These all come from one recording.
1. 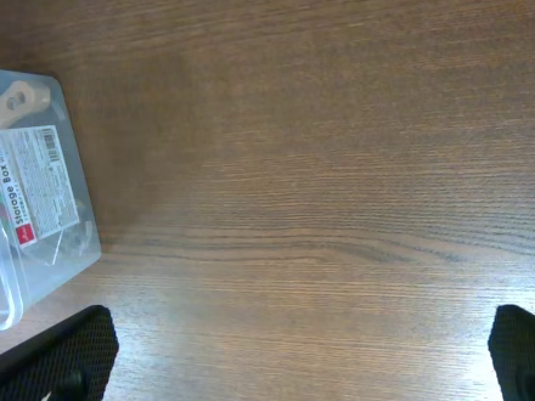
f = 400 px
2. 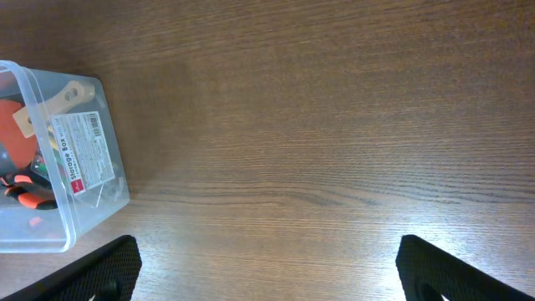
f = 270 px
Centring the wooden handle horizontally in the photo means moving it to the right.
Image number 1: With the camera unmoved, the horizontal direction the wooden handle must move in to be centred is right.
